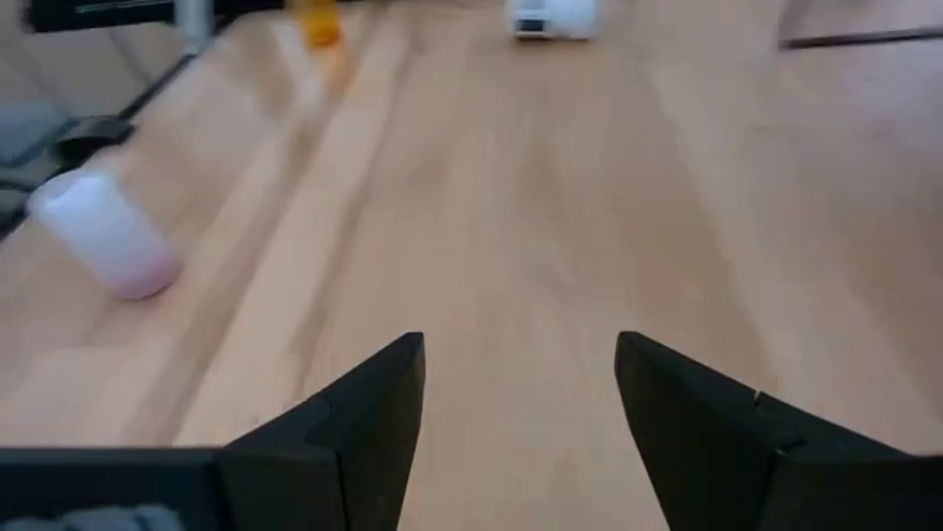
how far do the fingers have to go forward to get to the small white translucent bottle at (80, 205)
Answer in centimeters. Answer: about 11.2 centimeters
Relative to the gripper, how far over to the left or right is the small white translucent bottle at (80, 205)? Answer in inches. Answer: 7.4 inches to the left
